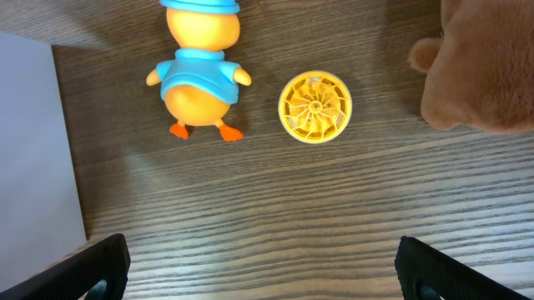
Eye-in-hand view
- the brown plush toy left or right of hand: right
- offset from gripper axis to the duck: 4 centimetres left; 4 centimetres up
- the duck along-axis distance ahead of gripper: 11 centimetres
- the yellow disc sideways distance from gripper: 4 centimetres right
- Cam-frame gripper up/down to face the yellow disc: up
